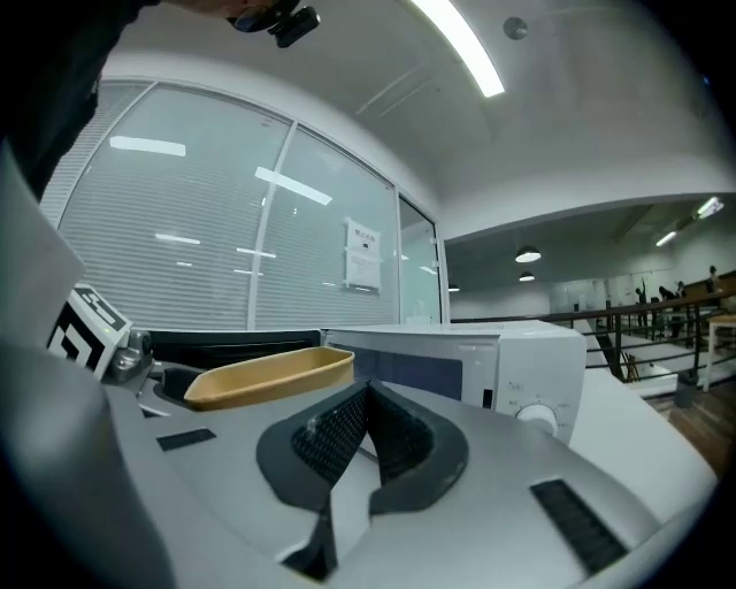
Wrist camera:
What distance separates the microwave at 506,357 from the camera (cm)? 12.6
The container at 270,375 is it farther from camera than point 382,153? No
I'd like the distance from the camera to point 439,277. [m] 2.051
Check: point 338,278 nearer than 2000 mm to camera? Yes
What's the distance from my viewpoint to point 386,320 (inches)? 50.6
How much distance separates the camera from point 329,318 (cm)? 96.7
